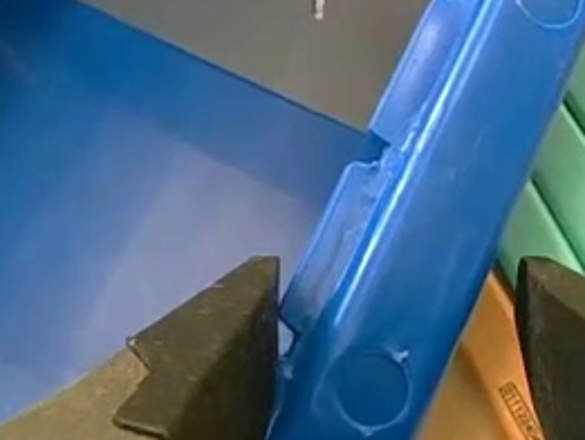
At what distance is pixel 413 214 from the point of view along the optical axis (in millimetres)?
97

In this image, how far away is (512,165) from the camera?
0.319ft

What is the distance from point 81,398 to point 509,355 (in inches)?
8.00

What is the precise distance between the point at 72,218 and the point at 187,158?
47mm

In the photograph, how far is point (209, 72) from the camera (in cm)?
26.9

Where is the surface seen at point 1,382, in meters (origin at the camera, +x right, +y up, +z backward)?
(-0.101, -0.056, -0.262)

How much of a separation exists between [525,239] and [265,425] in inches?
7.03

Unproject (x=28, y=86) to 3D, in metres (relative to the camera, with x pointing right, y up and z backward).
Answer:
(-0.101, 0.051, -0.279)

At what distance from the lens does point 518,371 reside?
0.790 ft

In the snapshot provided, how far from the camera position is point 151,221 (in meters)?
0.26

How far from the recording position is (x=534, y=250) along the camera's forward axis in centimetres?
25.0

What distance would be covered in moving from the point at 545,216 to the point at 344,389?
0.18 meters

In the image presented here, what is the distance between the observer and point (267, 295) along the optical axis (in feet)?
0.30

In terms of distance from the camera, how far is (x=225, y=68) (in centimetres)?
26.4

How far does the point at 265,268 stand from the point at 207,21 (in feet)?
0.51

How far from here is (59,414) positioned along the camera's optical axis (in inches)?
2.47

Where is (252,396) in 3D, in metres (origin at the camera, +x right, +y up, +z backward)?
(-0.005, -0.020, -0.086)
